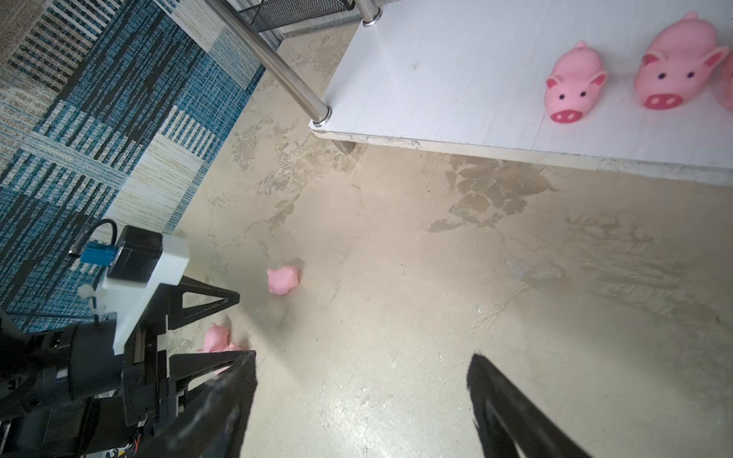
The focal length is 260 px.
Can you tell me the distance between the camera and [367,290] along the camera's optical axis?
294 mm

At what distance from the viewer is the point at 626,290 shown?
0.190m

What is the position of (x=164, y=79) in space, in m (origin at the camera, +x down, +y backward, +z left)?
(-0.302, -0.568, 0.436)

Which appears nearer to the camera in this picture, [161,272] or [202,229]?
[161,272]

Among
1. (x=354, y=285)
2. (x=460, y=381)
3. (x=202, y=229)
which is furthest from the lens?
(x=202, y=229)

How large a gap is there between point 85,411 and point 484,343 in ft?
1.622

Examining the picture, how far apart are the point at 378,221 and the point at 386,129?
10.1 cm

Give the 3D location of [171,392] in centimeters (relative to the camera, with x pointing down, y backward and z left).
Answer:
(12.9, -21.2, 15.8)

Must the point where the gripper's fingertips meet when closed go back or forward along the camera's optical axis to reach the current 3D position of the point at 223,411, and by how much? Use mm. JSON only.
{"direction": "back", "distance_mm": 20}

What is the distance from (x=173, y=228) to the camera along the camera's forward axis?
2.096 ft

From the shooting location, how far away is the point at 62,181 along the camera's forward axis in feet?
1.625

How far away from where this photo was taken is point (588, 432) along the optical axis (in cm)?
17.5

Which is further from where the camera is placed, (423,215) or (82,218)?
(82,218)

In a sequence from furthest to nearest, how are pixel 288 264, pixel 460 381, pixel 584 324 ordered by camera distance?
pixel 288 264 > pixel 460 381 > pixel 584 324

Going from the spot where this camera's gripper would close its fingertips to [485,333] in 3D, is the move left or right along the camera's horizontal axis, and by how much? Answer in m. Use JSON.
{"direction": "right", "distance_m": 0.108}

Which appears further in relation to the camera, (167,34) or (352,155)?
(167,34)

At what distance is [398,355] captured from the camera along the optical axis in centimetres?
25.2

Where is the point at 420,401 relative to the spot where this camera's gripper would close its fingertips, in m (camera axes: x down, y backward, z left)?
(0.097, -0.136, -0.053)

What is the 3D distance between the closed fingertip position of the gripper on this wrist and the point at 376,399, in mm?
188

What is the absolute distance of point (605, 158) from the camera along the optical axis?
171 millimetres

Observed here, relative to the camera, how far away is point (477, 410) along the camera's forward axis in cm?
8.9

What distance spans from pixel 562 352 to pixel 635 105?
170 mm

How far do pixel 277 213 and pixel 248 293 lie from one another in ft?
0.407

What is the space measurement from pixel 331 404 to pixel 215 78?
71.8 centimetres

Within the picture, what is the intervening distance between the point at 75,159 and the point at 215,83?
31.9cm

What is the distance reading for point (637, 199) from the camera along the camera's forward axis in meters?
0.205

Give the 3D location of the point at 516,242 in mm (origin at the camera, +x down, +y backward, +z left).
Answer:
(14, -237, -142)
